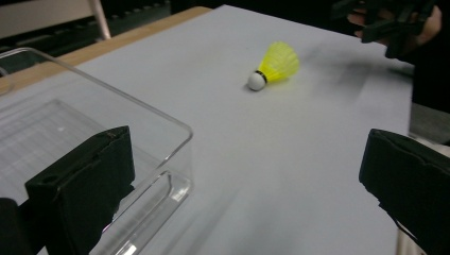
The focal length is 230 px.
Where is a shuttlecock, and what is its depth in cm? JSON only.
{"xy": [280, 62], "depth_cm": 36.0}
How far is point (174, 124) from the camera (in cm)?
19.2
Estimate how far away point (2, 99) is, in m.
0.318
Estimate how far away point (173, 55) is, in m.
0.439
